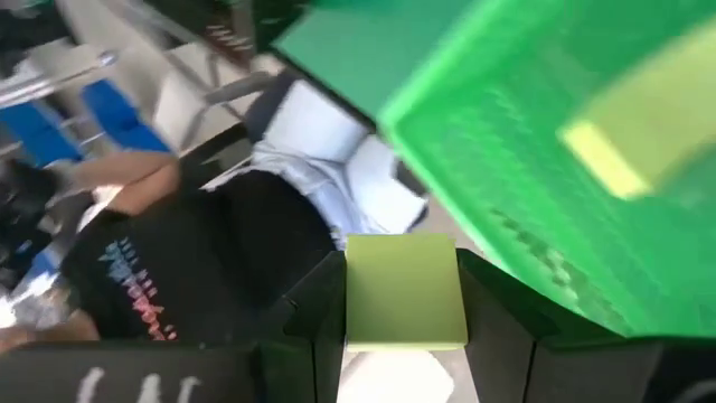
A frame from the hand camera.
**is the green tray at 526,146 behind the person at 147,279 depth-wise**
no

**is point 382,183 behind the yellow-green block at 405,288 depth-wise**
yes

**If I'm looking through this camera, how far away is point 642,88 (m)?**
about 0.106 meters

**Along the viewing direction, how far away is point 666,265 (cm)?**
about 14.6 centimeters

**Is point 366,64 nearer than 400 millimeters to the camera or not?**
yes

